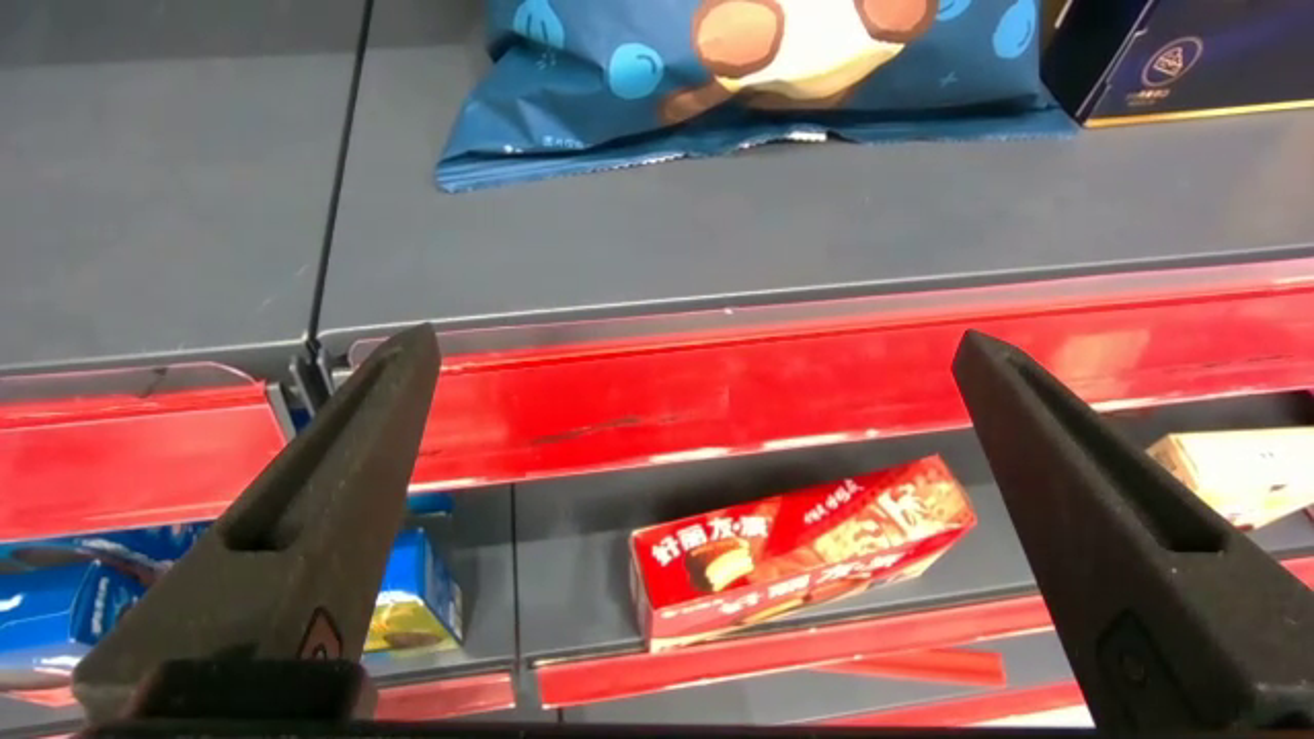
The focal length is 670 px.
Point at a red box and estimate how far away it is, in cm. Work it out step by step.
Position in the image: (812, 540)
Edge pixels: (644, 592), (971, 509)
Size in the image = √((971 - 644)² + (592 - 509)²) = 337 px
Physical size ≈ 23.7 cm
Distance = focal length × physical size / size in the image = 670 × 23.7 / 337 = 47.1 cm
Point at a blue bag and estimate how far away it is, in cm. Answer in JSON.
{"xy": [760, 62], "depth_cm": 17.9}
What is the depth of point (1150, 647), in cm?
7.2
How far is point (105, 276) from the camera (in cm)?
18.4
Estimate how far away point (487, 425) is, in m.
0.183
